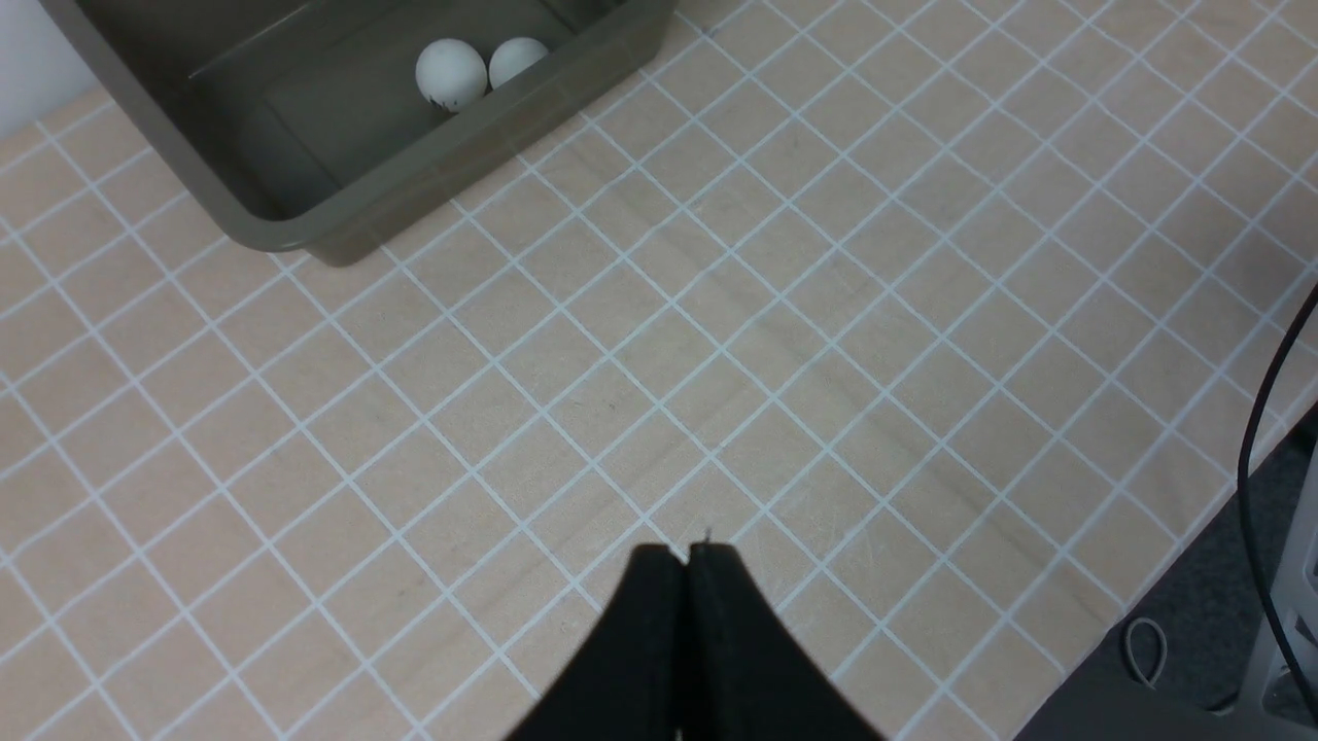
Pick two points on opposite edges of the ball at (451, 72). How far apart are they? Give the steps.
Actual size ≈ 3.9 cm
Edge pixels: (421, 93), (478, 55)
Size in pixels = sqrt((478 - 421)^2 + (93 - 55)^2) = 69 px
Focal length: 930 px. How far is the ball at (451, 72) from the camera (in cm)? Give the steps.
Distance = focal length * actual size / size in pixels = 930 * 3.9 / 69 = 52.6 cm
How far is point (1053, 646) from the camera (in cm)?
45.7
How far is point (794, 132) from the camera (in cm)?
56.1
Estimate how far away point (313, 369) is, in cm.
49.5
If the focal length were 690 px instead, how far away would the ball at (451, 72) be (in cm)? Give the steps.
Distance = focal length * actual size / size in pixels = 690 * 3.9 / 69 = 39.0 cm
